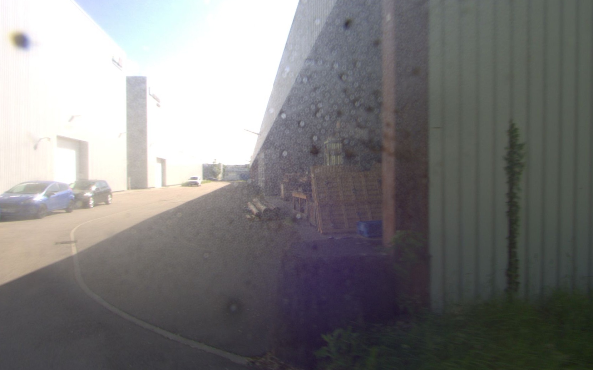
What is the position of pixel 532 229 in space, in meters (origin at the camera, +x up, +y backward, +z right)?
(-0.43, -3.61, 2.37)

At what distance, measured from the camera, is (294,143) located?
137ft

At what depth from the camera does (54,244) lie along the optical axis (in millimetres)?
8763

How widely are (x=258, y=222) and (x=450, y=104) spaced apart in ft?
27.7

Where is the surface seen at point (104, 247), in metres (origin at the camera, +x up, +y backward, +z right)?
(-1.42, -8.12, -4.51)

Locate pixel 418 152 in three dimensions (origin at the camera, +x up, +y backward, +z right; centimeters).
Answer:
(31, -350, 120)

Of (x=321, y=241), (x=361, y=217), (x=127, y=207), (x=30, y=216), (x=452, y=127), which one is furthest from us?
(x=127, y=207)

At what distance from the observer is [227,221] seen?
11706 mm

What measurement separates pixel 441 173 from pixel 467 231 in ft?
2.01

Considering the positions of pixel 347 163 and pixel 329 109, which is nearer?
pixel 347 163

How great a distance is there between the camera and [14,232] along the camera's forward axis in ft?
34.3

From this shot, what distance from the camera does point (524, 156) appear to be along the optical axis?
356 centimetres

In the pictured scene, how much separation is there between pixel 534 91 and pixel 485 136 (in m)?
0.71

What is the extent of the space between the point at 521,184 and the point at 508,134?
50 centimetres

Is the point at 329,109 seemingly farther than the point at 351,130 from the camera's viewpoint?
Yes

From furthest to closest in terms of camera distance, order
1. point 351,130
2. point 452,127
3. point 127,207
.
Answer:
point 127,207
point 351,130
point 452,127

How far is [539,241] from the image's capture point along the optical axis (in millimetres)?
3610

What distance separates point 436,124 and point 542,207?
4.60 ft

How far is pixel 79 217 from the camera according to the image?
46.8 feet

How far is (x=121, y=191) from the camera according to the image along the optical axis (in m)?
35.3

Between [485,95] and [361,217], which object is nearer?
[485,95]

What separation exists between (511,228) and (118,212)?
683 inches

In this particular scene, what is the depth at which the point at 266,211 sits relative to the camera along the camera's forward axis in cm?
1148
